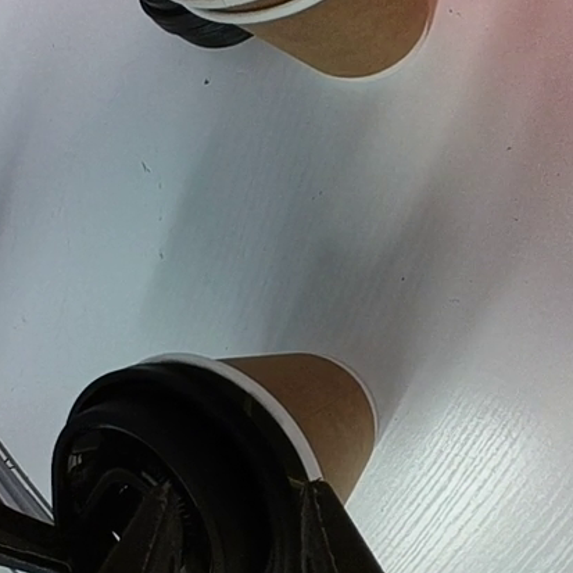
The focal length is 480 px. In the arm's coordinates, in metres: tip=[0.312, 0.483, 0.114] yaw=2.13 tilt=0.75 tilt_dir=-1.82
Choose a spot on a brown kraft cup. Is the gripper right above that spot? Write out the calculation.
Brown kraft cup: at (326, 409)
Spot straight below the gripper: (287, 476)
Gap right in the image ~ -0.011 m (measured in the arm's xy plane; from this camera angle, the point appears right of the landing spot)
Gap up in the image ~ 0.006 m
Image right, in the arm's axes = (cos(yaw), sin(yaw)) = (cos(2.13), sin(2.13)) = (-0.531, 0.848)
Image up, in the arm's axes = (-sin(yaw), cos(yaw)) = (-0.848, -0.531)
Move = gap right * image right + gap up * image up = -0.011 * (-0.531, 0.848) + 0.006 * (-0.848, -0.531) = (0.001, -0.013) m
Goal = tip + move = (0.312, 0.483) + (0.001, -0.013) = (0.313, 0.470) m
Distance to move = sqrt(0.001**2 + (-0.013)**2) = 0.013 m
Lined up (within 0.02 m)? 0.013 < 0.02, so yes
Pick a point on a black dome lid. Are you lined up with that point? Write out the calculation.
Black dome lid: at (178, 464)
Spot straight below the gripper: (287, 476)
Gap right in the image ~ -0.023 m
Gap up in the image ~ 0.004 m
Image right, in the arm's axes = (cos(yaw), sin(yaw)) = (cos(2.13), sin(2.13)) = (-0.531, 0.848)
Image up, in the arm's axes = (-sin(yaw), cos(yaw)) = (-0.848, -0.531)
Move = gap right * image right + gap up * image up = -0.023 * (-0.531, 0.848) + 0.004 * (-0.848, -0.531) = (0.009, -0.022) m
Goal = tip + move = (0.312, 0.483) + (0.009, -0.022) = (0.321, 0.461) m
Distance to move = sqrt(0.009**2 + (-0.022)**2) = 0.024 m
Lined up (within 0.02 m)? 0.024 >= 0.02, so no
